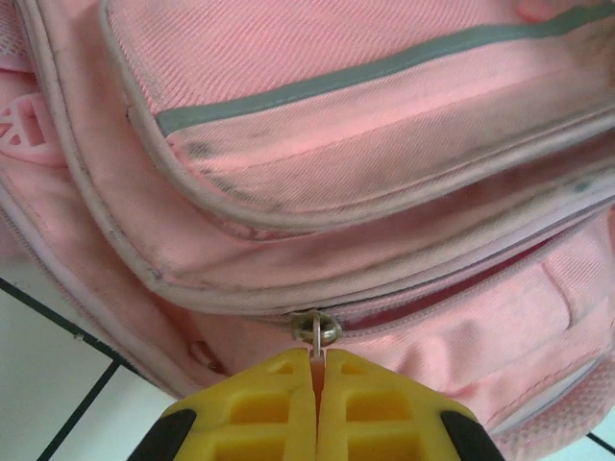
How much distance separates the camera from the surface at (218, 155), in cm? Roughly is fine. ~11 cm
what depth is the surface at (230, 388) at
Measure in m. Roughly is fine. ~0.07 m
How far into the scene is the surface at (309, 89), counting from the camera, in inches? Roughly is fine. ~5 in
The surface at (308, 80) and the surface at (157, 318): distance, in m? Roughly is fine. ~0.09 m
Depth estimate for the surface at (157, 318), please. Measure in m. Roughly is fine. ~0.12 m
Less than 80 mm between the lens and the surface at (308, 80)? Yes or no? no
